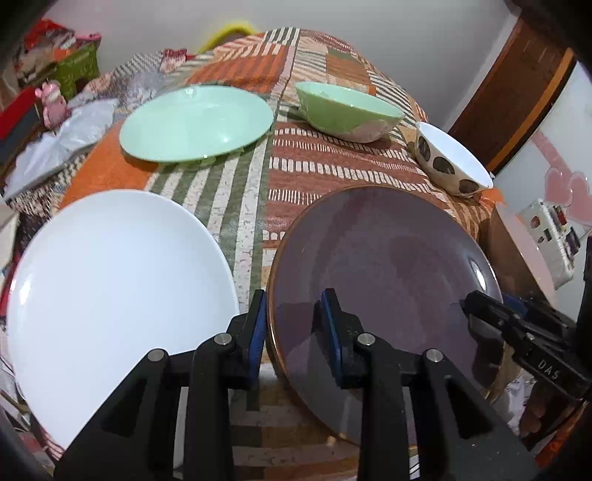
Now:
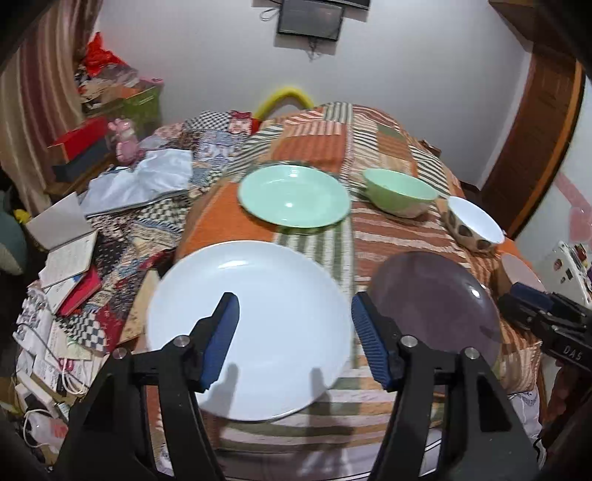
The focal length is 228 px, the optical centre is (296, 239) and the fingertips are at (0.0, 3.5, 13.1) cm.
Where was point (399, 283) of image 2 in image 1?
[338, 238]
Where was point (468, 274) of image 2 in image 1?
[456, 228]
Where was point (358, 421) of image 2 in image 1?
out of view
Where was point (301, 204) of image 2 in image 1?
[199, 129]
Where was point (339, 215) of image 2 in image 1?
[251, 138]
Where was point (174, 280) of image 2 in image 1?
[30, 259]
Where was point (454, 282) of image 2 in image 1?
[433, 238]
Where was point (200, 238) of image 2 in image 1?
[67, 197]
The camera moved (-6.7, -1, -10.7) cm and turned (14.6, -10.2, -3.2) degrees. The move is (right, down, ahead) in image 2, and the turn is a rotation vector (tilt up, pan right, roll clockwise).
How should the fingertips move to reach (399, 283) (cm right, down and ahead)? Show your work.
In image 1: (338, 238)
Lens distortion: too large to triangulate
Estimated depth ≈ 23.9 cm
Right of the camera ≈ 11.8 cm
Down from the camera ≈ 5.1 cm
Offset = (right, down, depth) − fingertips = (11.8, 5.1, 23.9) − (0.0, 3.5, 13.1) = (11.8, 1.6, 10.8) cm
Between the fingers? no
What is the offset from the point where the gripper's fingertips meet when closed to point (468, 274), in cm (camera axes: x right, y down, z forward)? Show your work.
In image 1: (456, 228)
Lens distortion: too large to triangulate
Estimated depth ≈ 24.4 cm
Right of the camera ≈ 23.7 cm
Down from the camera ≈ 4.9 cm
Offset = (right, down, depth) − fingertips = (23.7, 4.9, 24.4) − (0.0, 3.5, 13.1) = (23.7, 1.4, 11.3) cm
Between the fingers? no
